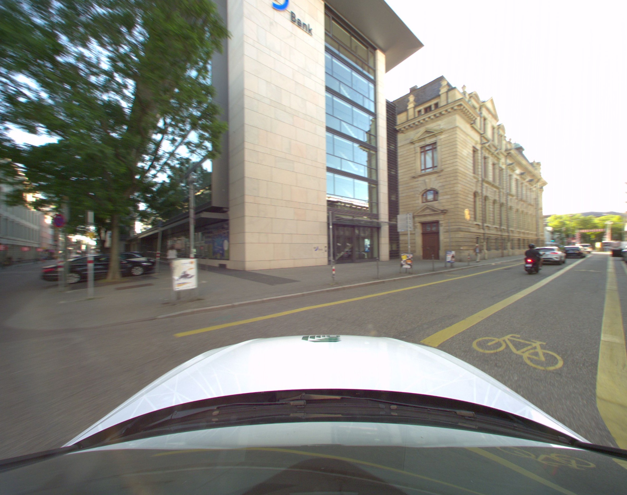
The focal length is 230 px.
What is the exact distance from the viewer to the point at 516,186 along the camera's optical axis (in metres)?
36.8

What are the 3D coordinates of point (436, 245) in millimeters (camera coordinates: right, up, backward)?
(12404, 67, -24512)

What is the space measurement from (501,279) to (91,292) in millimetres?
17327

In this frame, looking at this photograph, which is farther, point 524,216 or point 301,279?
point 524,216

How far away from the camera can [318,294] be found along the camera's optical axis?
27.1 feet

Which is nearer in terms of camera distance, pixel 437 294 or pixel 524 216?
pixel 437 294

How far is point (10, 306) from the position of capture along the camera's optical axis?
24.6ft

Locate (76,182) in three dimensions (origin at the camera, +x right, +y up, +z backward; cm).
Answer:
(-1079, 280, -1046)

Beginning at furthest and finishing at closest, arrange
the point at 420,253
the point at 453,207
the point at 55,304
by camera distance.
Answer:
the point at 420,253 → the point at 453,207 → the point at 55,304

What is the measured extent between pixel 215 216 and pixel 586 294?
1763 cm

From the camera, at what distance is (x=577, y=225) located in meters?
74.4

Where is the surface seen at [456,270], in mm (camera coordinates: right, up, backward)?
(9715, -1674, -16394)

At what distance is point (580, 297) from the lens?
6975mm

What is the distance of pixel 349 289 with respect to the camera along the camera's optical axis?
30.3 feet

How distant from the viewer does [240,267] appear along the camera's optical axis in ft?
49.6

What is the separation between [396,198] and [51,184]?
26.5 m

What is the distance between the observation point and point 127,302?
6911 mm

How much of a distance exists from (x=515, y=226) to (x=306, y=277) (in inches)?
1548

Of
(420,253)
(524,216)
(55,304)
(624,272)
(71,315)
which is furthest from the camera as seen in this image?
(524,216)

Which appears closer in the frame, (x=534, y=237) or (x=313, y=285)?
(x=313, y=285)

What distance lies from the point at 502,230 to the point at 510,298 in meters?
30.6

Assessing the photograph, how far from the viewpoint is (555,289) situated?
8279 millimetres

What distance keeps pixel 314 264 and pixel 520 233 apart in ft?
123
